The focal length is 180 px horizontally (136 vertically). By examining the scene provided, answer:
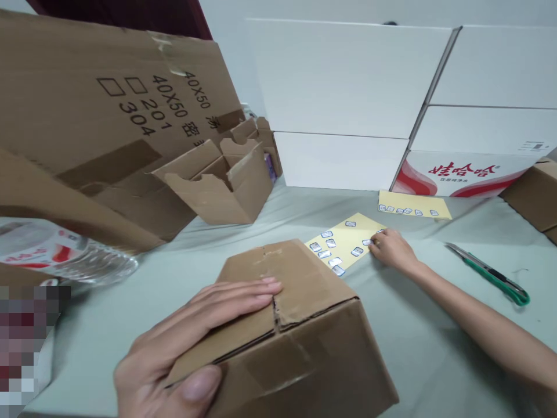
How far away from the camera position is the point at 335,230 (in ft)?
1.448

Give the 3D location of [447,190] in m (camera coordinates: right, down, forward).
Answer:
(0.522, -0.077, 0.450)

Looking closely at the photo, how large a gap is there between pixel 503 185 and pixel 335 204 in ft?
1.713

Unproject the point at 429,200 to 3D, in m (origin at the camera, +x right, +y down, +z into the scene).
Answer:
(0.470, -0.037, 0.469)

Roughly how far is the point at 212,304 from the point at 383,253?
29.3 centimetres

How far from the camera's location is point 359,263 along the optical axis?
1.164ft

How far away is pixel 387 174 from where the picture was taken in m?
0.523

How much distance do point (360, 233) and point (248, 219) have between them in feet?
0.925

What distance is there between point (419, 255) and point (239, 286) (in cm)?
38.5

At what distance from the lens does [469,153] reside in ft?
1.112

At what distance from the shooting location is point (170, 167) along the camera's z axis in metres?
0.433

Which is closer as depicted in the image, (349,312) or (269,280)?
(349,312)

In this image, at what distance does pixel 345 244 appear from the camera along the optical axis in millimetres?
399

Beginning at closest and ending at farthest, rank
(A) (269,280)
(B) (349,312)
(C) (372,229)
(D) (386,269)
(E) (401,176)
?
(B) (349,312)
(A) (269,280)
(D) (386,269)
(C) (372,229)
(E) (401,176)

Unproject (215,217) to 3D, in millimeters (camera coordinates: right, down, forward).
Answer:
(-137, 29, 503)

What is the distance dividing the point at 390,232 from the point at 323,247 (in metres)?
0.157

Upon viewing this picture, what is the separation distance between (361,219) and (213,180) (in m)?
0.355

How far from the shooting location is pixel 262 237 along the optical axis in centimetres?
47.3

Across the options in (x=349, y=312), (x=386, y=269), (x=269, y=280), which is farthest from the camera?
(x=386, y=269)

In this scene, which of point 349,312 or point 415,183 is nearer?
point 349,312

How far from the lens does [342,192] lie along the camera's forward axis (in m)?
0.569

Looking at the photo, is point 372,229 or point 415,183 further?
point 415,183

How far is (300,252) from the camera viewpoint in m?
0.251
